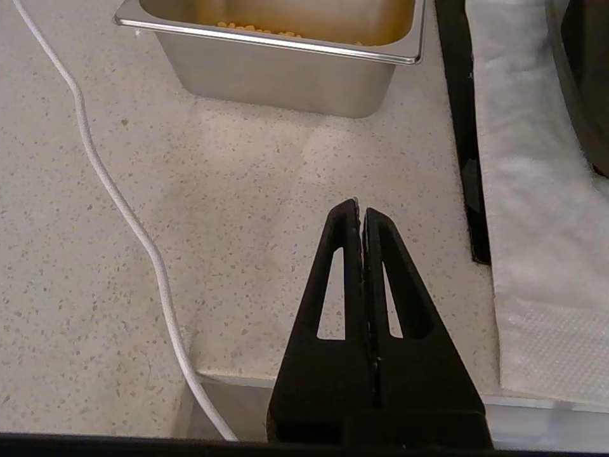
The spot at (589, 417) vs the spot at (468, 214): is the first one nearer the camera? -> Yes.
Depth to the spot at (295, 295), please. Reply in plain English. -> In camera coordinates, the spot at (295, 295) has a depth of 306 mm.
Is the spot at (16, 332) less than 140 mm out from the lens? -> No.
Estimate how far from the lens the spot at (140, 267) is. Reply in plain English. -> The camera is separated from the spot at (140, 267) by 313 mm.
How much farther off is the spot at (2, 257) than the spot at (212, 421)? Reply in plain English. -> The additional distance from the camera to the spot at (2, 257), beyond the spot at (212, 421), is 59 mm.
